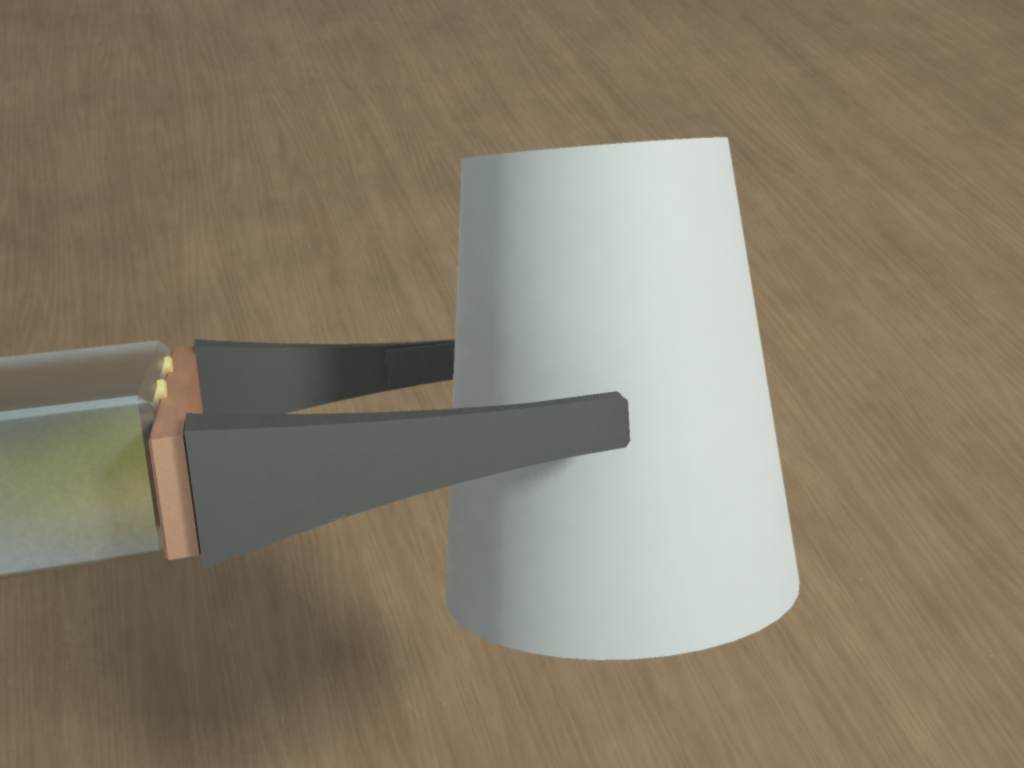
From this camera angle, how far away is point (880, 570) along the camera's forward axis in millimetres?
463

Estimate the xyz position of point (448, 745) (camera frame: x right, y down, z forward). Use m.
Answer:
(-0.024, 0.138, 0.405)

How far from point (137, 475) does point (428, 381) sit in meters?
0.11

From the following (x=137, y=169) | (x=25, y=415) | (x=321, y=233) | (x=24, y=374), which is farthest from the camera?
(x=137, y=169)

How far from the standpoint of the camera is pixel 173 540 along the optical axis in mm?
177

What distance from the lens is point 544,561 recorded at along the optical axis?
22.7 cm

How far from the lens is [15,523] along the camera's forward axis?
18.6 centimetres

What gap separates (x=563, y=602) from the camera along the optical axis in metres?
0.23

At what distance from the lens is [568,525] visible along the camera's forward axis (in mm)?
224

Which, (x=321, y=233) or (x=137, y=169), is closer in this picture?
(x=321, y=233)

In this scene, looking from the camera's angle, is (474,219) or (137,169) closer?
(474,219)

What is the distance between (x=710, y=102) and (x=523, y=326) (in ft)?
1.96

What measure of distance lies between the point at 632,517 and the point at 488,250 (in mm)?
65

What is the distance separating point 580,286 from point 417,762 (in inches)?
9.81

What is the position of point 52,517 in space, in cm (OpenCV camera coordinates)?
(-8.1, 2.4, 18.8)

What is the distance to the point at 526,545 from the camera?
22.9cm

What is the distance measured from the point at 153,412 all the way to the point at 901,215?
574 millimetres

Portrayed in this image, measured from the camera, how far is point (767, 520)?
0.776ft

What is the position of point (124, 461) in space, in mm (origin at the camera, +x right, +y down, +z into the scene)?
(-69, 14, 189)

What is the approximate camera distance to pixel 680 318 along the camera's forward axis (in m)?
0.22

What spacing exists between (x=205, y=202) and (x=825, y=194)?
0.40 m

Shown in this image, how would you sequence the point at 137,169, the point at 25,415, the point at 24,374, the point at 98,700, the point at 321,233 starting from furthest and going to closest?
the point at 137,169 > the point at 321,233 > the point at 98,700 > the point at 24,374 > the point at 25,415

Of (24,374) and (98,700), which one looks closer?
(24,374)
